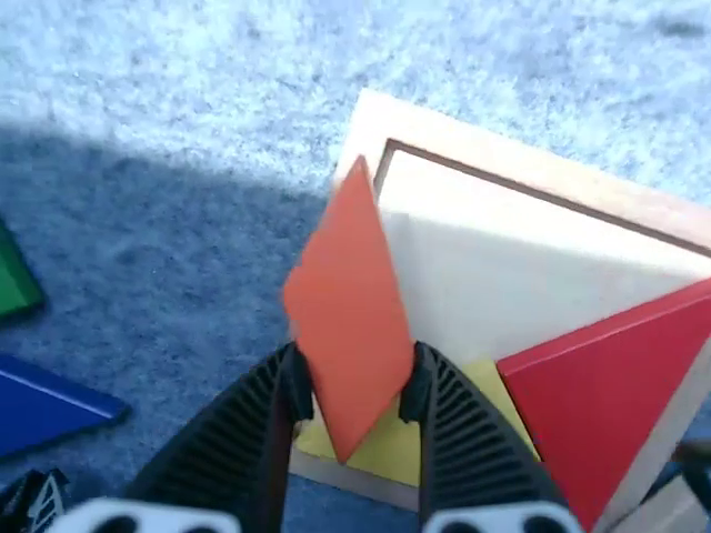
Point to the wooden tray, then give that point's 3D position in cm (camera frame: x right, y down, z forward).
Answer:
(489,167), at (3.3, -2.7, 13.6)

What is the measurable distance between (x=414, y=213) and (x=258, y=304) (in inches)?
2.23

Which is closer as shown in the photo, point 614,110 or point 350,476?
point 614,110

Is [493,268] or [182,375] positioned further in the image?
[182,375]

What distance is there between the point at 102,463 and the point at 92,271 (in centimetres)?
7.3

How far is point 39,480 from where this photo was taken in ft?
0.538

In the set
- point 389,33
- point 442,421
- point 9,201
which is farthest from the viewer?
point 9,201

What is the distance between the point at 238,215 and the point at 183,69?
4.2 centimetres

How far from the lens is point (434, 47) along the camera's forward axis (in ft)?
0.431

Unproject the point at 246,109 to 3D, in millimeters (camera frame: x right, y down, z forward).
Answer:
(-34, -44, 140)

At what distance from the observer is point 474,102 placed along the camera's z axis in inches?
5.29

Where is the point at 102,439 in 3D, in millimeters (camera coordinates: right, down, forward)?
(-93, 61, 177)

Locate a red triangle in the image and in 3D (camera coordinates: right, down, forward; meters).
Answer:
(600, 389), at (0.067, 0.035, 0.146)

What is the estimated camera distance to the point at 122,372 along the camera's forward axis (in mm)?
168

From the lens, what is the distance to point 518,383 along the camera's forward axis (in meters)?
0.147

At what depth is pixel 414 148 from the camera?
0.137m

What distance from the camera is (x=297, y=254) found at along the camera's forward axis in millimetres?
151

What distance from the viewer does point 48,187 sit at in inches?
5.93

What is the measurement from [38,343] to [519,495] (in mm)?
160
